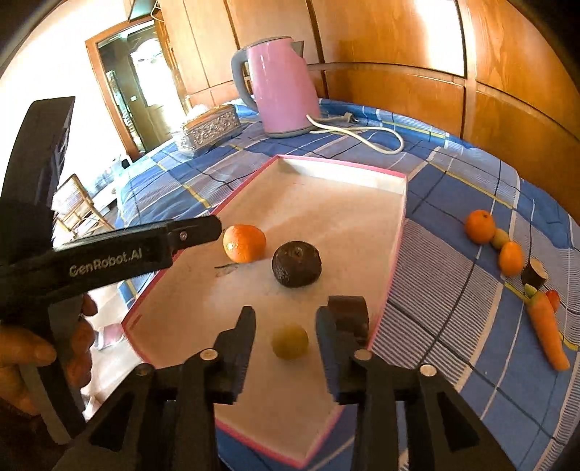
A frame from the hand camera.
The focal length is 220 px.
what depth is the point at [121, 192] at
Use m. 0.528 m
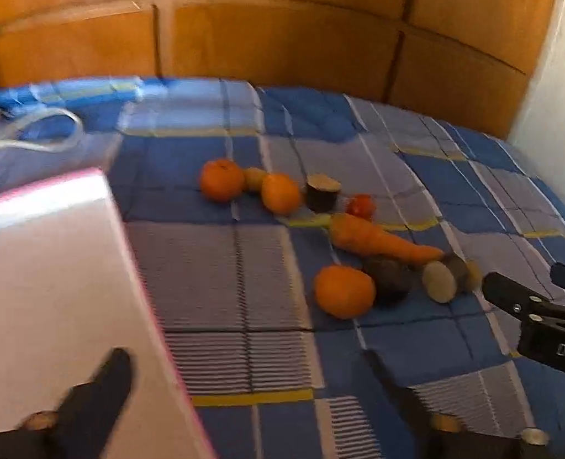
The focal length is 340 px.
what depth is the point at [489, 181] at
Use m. 0.453 m
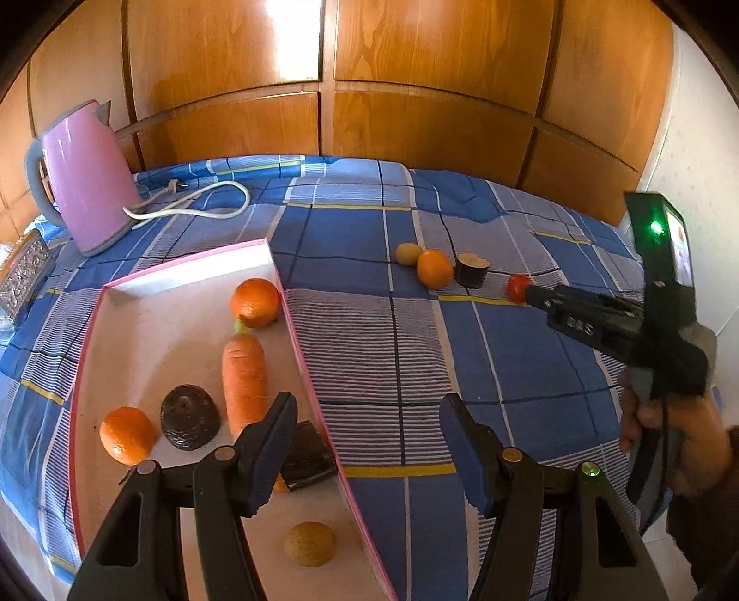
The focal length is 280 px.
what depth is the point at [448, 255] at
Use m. 0.302 m
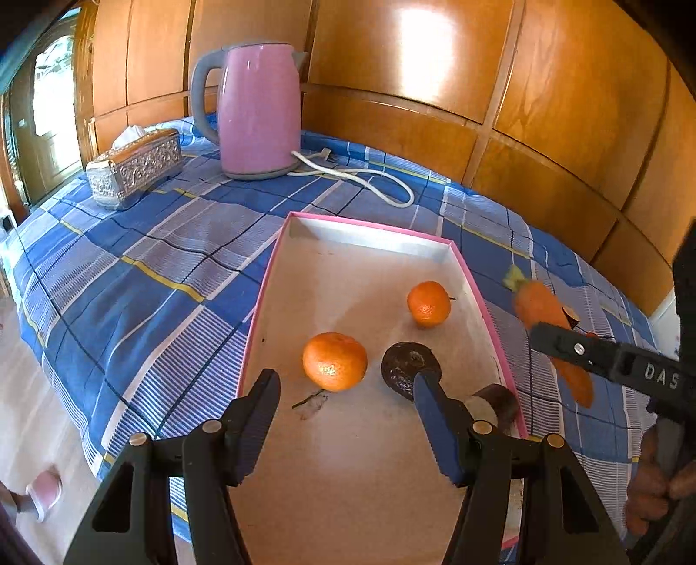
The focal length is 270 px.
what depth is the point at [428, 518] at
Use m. 0.120 m
